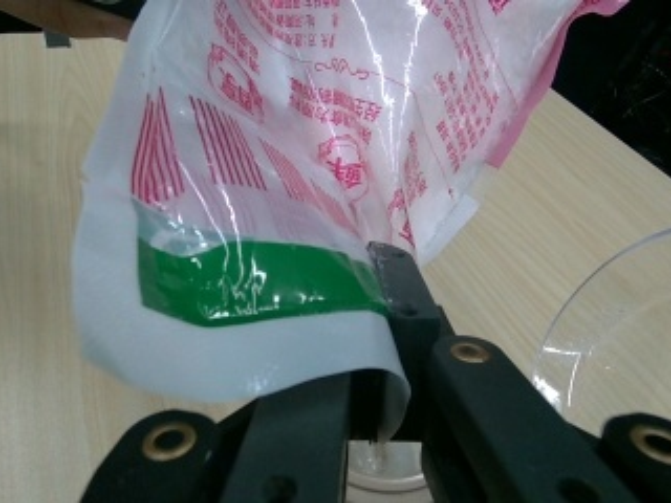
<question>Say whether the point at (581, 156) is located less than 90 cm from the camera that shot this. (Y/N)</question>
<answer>Y</answer>
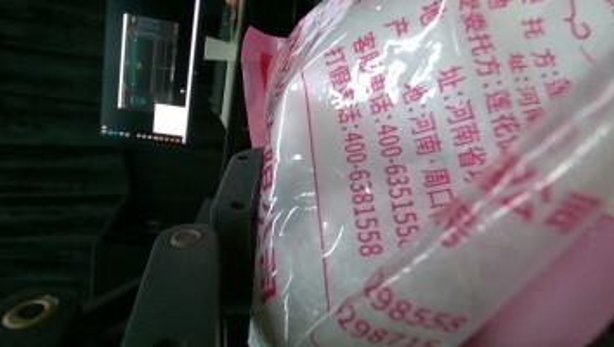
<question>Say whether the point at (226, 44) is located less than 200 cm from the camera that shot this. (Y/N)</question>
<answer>Y</answer>
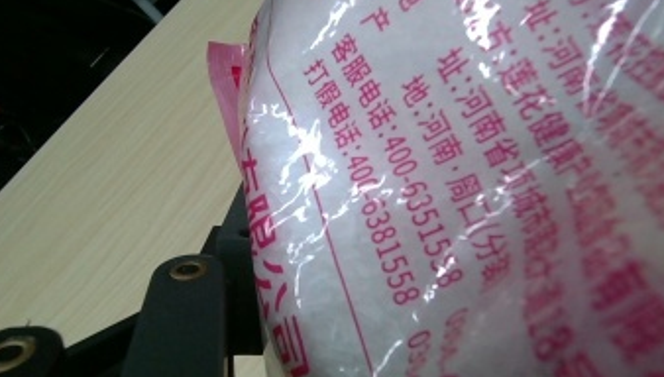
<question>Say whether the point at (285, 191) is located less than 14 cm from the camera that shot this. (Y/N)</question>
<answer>Y</answer>
